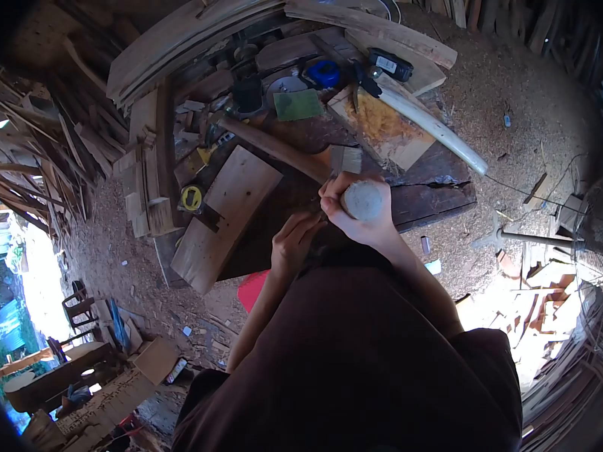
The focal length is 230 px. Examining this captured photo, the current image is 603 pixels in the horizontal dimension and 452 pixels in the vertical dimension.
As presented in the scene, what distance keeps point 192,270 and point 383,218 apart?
1.401 ft

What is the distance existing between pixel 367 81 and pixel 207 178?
15.96 inches

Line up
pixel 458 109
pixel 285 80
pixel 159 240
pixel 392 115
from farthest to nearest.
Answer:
pixel 458 109 > pixel 159 240 > pixel 285 80 > pixel 392 115

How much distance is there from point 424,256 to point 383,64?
118.1 cm

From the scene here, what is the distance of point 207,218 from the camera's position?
0.468m

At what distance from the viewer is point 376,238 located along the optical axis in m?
0.252

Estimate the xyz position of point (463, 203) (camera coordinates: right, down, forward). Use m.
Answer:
(0.359, -0.053, 0.420)

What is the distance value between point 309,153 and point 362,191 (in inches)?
10.74

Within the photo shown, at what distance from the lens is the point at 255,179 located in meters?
0.449

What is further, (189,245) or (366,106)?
(189,245)

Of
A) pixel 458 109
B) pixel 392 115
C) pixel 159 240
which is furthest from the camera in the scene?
pixel 458 109

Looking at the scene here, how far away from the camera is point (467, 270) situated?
1223mm

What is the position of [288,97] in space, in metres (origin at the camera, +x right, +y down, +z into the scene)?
(-0.029, -0.278, 0.443)

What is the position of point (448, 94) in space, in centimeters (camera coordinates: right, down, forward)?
(98.8, -90.5, 113.7)

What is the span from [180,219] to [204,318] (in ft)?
4.151

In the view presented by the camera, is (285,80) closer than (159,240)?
Yes

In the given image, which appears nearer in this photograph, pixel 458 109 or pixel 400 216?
pixel 400 216

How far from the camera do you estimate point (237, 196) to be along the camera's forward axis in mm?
456

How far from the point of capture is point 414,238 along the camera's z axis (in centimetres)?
127.9

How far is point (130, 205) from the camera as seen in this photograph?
406mm

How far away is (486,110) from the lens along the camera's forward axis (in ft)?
3.670

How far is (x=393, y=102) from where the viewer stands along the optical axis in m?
0.377

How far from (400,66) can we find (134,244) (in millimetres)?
2032
